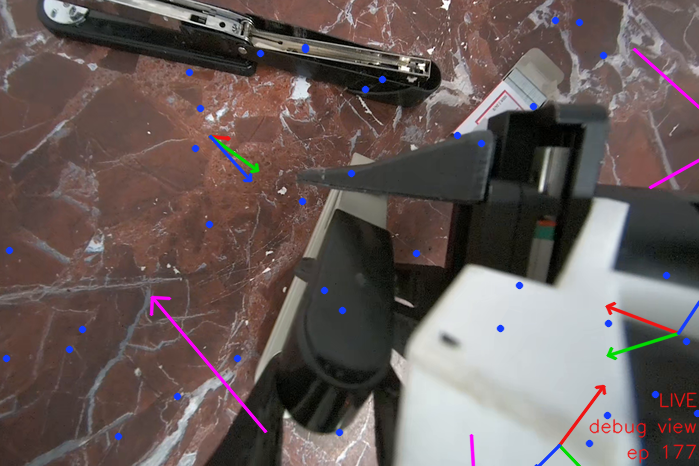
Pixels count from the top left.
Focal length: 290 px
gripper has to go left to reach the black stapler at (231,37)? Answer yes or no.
yes
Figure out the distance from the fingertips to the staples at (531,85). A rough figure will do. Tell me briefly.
The gap from the gripper tips to the staples at (531,85) is around 11 inches.
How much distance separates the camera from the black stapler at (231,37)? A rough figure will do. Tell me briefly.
Relative to the camera, the black stapler at (231,37) sits at a depth of 8 inches.
